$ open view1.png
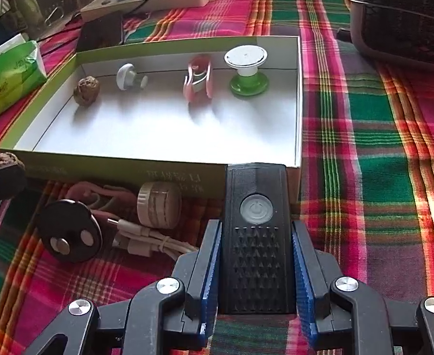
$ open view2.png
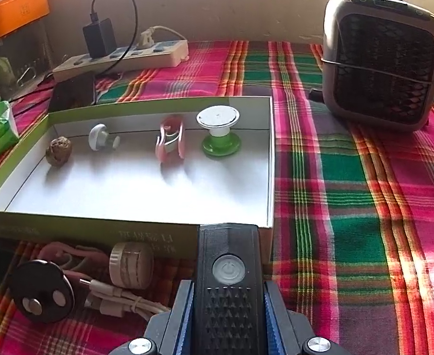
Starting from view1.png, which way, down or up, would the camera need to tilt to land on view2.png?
up

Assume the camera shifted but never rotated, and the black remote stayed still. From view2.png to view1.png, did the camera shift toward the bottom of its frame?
yes

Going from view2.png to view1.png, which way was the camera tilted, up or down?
down

